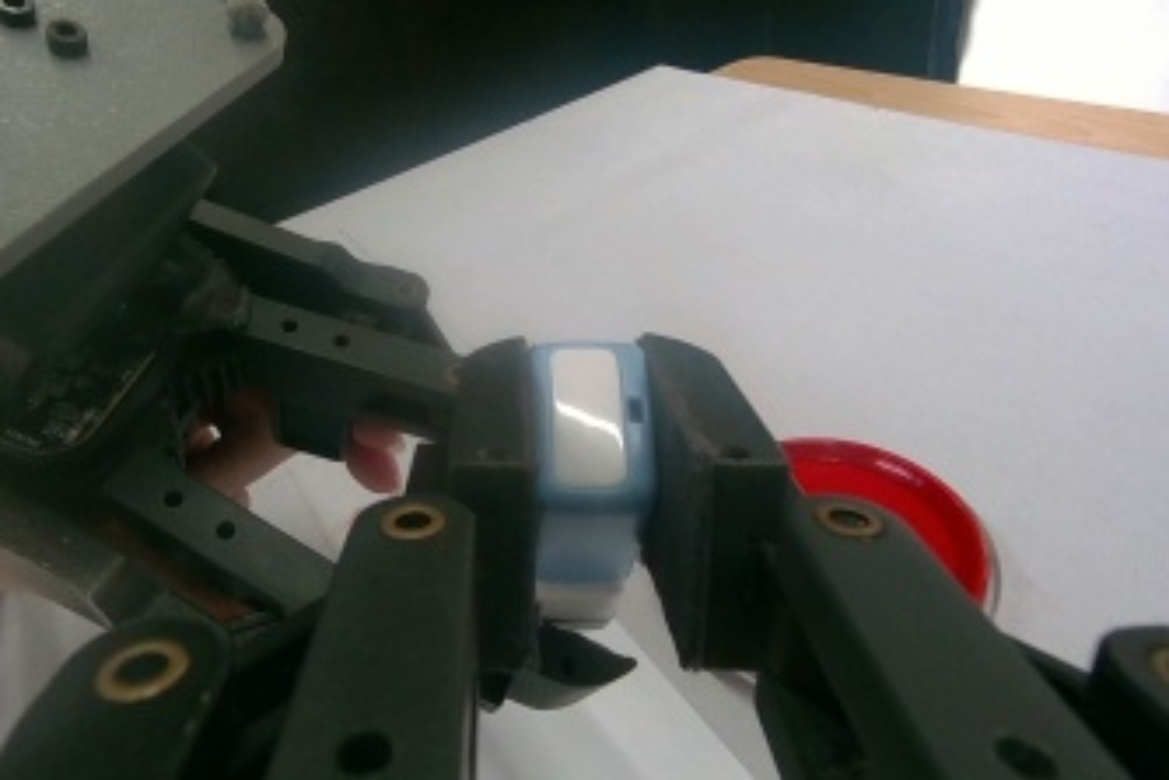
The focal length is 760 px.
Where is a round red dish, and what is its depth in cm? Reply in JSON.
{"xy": [841, 466], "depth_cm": 21.9}
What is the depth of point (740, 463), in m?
0.072
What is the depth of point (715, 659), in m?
0.077
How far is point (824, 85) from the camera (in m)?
0.542
